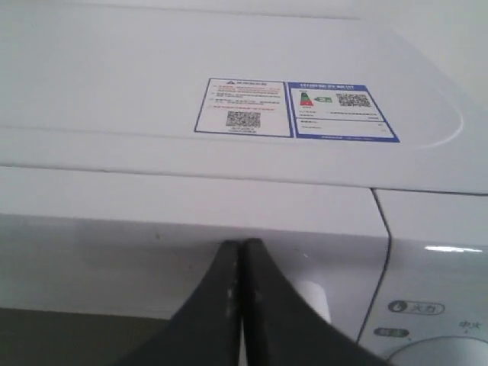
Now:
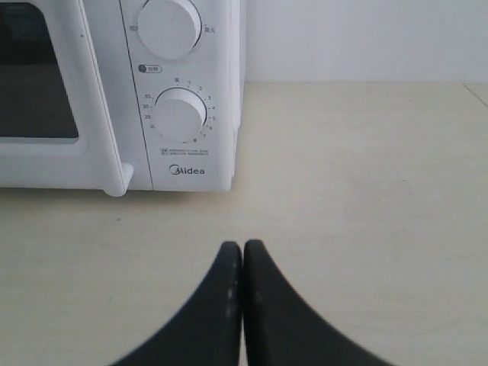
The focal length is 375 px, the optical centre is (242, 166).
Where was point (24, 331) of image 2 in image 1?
out of view
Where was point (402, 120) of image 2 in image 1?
out of view
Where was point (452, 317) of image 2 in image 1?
out of view
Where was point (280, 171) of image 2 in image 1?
out of view
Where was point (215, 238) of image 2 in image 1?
out of view
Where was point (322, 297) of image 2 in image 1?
out of view
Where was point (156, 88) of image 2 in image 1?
out of view
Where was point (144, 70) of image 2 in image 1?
out of view
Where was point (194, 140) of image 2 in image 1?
out of view
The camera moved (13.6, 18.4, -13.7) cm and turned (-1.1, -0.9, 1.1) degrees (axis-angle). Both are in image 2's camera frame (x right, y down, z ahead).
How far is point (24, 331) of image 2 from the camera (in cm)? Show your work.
In image 1: out of view, so can't triangulate
Depth ≈ 28.6 cm
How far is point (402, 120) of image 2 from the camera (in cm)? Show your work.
In image 1: out of view, so can't triangulate
Depth ≈ 55.8 cm
